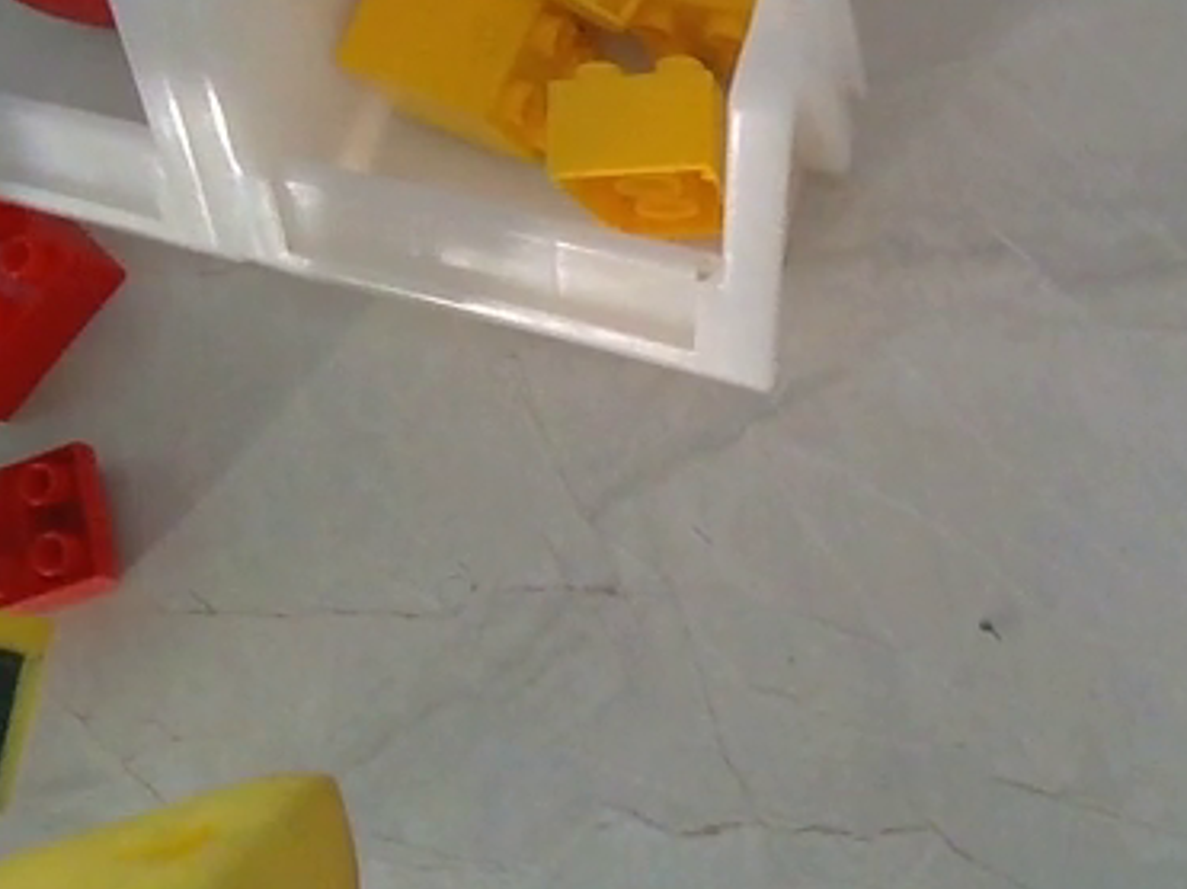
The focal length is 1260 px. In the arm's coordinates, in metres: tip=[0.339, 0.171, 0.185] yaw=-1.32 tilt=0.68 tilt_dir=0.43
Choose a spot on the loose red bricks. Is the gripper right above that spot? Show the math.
Loose red bricks: at (7, 298)
Spot straight below the gripper: (898, 705)
Offset right in the image ~ -0.202 m
Offset up in the image ~ 0.092 m
Image right, in the arm's axes = (cos(yaw), sin(yaw)) = (cos(-1.32), sin(-1.32)) = (0.248, -0.969)
Image up, in the arm's axes = (-sin(yaw), cos(yaw)) = (0.969, 0.248)
Move = offset right * image right + offset up * image up = -0.202 * (0.248, -0.969) + 0.092 * (0.969, 0.248) = (0.039, 0.219) m
New position = tip + move = (0.339, 0.171) + (0.039, 0.219) = (0.378, 0.390) m
Distance to move = sqrt(0.039**2 + 0.219**2) = 0.222 m
Lined up (within 0.02 m)? 0.222 >= 0.02, so no
